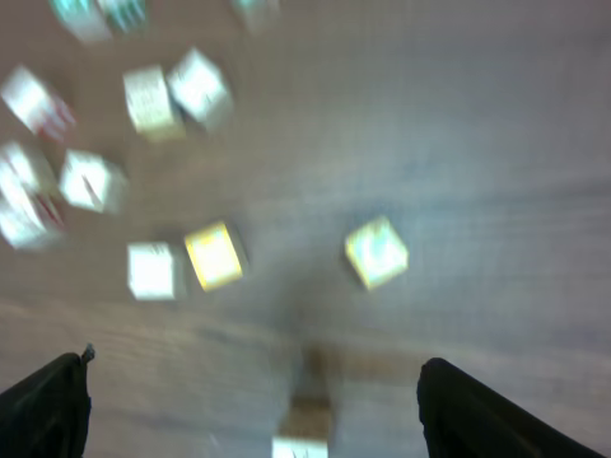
1. How far off is the spot at pixel (176, 155) from whoever took this picture?
(A) 52.4 centimeters
(B) 87.9 centimeters
(C) 31.3 centimeters
(C) 31.3 centimeters
2. How far does the spot at pixel (77, 154) lie from the point of view of this shot?
(A) 22.7 centimeters
(B) 16.0 centimeters
(C) 32.1 centimeters
(C) 32.1 centimeters
3. So how far away from us is the spot at pixel (371, 438) in this picture?
(A) 28.0 centimeters
(B) 47.9 centimeters
(C) 82.0 centimeters
(A) 28.0 centimeters
